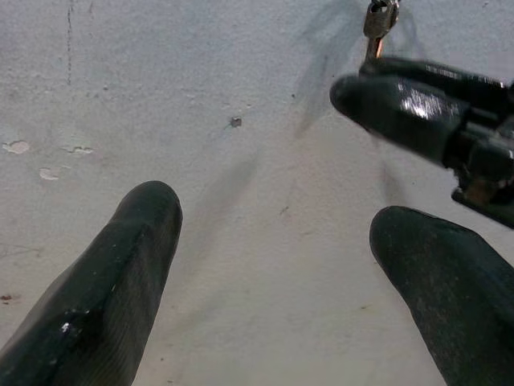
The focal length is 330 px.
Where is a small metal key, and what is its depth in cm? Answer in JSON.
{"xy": [375, 23], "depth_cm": 20.0}
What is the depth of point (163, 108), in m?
0.217
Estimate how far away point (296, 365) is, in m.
0.367
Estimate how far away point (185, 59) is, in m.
0.204
